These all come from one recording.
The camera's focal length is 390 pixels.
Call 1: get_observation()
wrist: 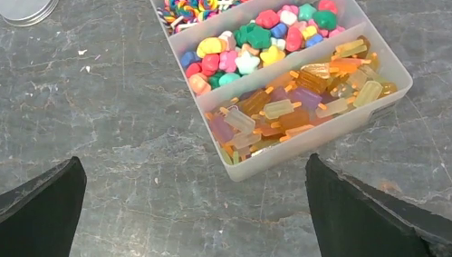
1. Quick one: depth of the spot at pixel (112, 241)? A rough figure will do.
~37 centimetres.
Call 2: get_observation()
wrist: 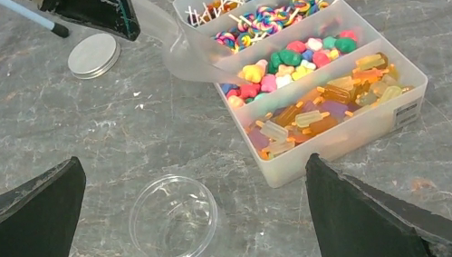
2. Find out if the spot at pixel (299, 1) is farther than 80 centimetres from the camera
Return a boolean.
False
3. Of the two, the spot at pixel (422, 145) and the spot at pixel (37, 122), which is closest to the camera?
The spot at pixel (422, 145).
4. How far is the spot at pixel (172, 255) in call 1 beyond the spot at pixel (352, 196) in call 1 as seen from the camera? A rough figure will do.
~25 centimetres.
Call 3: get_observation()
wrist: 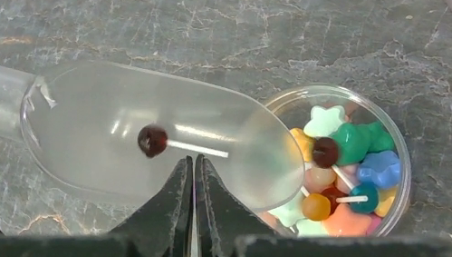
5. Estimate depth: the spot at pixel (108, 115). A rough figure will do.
~16 centimetres.
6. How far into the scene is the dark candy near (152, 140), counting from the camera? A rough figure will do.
~17 centimetres.
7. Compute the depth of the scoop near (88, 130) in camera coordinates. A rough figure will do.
~16 centimetres.
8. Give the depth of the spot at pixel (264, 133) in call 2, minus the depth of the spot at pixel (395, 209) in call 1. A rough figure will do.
31 centimetres.
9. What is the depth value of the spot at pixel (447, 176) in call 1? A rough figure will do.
~36 centimetres.
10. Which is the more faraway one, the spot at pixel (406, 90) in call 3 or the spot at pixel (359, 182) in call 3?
The spot at pixel (406, 90) in call 3.
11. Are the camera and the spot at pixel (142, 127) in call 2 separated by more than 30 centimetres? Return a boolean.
True
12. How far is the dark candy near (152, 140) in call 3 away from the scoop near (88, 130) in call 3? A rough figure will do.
~3 centimetres.
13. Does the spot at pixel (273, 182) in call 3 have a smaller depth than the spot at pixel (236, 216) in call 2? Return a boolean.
True
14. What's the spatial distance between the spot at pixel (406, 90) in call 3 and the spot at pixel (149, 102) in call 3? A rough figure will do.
~15 centimetres.
